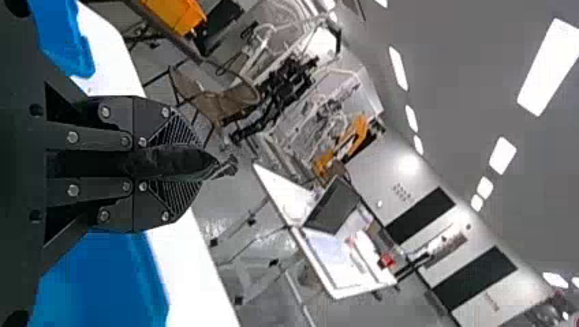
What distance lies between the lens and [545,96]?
2688mm

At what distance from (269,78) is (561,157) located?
10.998 feet

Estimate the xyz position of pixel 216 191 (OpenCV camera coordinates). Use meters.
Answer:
(-0.649, 0.246, 2.480)

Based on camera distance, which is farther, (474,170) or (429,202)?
(429,202)

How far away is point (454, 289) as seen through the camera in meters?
8.078

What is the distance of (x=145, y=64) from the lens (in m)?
3.015

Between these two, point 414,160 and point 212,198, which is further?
point 414,160

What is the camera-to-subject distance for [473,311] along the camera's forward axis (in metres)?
7.866

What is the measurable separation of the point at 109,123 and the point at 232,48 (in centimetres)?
549.4

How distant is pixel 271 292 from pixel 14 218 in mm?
2100

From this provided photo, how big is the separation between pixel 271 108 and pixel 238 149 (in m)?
0.630

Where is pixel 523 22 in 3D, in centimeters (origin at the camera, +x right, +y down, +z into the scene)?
(186.0, -113.6, 238.4)

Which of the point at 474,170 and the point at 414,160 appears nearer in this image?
the point at 474,170

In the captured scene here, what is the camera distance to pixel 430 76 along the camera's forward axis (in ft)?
15.415

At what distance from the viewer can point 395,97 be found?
722.2cm

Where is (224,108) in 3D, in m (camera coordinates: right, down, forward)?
(-0.517, -0.401, 2.206)

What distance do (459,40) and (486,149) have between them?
2.354 m

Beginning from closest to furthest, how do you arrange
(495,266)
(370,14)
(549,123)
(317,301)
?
1. (317,301)
2. (549,123)
3. (370,14)
4. (495,266)

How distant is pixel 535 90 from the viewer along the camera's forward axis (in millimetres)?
2742

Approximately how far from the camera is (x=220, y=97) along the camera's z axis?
2.149m

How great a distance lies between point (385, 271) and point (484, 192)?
607.2cm

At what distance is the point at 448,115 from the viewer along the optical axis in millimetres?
5232

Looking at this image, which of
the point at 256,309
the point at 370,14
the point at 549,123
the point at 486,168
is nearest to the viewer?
the point at 256,309
